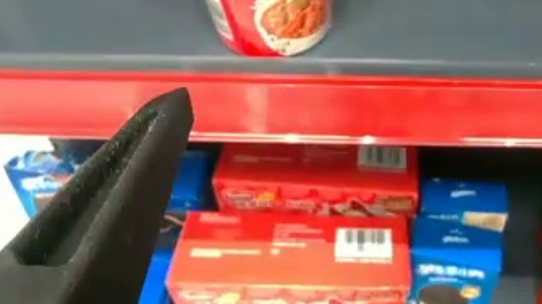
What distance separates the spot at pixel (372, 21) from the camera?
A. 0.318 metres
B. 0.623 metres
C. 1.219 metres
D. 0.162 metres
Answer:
A
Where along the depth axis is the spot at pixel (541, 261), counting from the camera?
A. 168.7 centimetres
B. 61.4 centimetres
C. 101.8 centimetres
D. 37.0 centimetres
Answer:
B
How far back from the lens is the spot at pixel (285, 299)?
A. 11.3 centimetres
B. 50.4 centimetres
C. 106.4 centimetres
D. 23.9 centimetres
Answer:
B
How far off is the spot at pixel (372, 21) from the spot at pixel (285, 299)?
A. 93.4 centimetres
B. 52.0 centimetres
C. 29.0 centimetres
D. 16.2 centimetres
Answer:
C
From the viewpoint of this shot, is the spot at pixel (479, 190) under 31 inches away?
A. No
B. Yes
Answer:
B
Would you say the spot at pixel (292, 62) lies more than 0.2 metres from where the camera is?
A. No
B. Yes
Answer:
B
